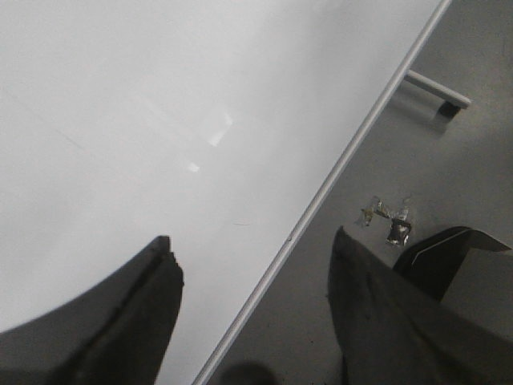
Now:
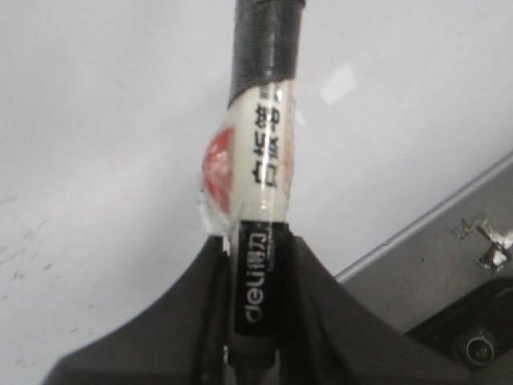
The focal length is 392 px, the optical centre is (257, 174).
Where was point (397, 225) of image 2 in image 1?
[294, 217]
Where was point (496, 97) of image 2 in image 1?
[327, 83]
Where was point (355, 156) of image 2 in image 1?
[230, 163]
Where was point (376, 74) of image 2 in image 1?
[218, 84]
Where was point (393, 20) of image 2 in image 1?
[215, 35]
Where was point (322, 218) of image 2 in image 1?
[222, 231]
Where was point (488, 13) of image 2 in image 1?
[291, 15]
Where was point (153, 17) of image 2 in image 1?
out of view
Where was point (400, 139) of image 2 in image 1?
[263, 138]
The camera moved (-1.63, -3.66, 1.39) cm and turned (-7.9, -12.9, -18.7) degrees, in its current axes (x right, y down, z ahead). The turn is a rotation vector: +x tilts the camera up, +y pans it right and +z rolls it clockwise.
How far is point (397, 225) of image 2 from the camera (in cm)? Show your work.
Match in image 1: (294, 217)
Lens distortion: small
With the camera's turn undone = (294, 217) rotated by (7.9, 12.9, 18.7) degrees = (377, 189)
Disparity in y = 189 − 225 = -36 px
Pixels from centre = 189 − 174 = 15 px
Depth = (focal length × move down − pixels from centre × move ahead) / disparity = (392 × (-3.66) − 15 × 1.39) / (-36) = (-1434.72 − 20.85) / (-36) = -1455.57 / (-36) = 40.4 cm
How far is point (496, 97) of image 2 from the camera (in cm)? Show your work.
Match in image 1: (327, 83)
Lens distortion: small
With the camera's turn undone = (327, 83) rotated by (7.9, 12.9, 18.7) degrees = (466, 61)
Disparity in y = 61 − 97 = -36 px
Pixels from centre = 61 − 174 = -113 px
Depth = (focal length × move down − pixels from centre × move ahead) / disparity = (392 × (-3.66) − (-113) × 1.39) / (-36) = (-1434.72 − (-157.07)) / (-36) = -1277.65 / (-36) = 35.5 cm
